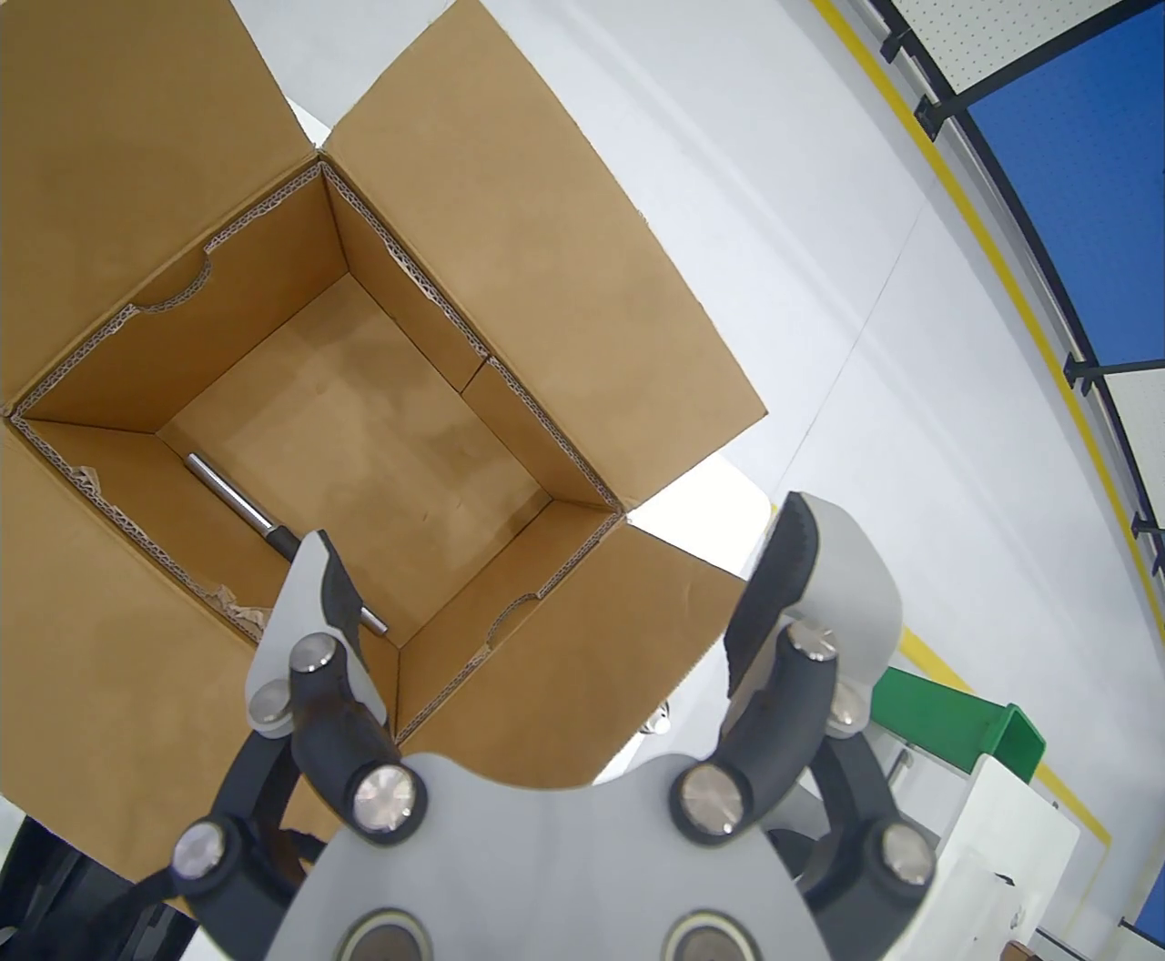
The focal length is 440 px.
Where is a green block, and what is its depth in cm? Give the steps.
Location: (965, 729)
Endpoints: (946, 762), (967, 693)
Span in the image = sqrt((967 - 946)^2 + (762 - 693)^2) = 72 px
True span ≈ 21.5 cm
Depth = focal length * true span / span in the image = 440 * 21.5 / 72 = 131.4 cm
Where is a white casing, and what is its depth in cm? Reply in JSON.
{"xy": [1010, 837], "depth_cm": 95.4}
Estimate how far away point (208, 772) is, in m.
0.24
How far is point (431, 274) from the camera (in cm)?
26.6
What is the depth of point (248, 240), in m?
0.26
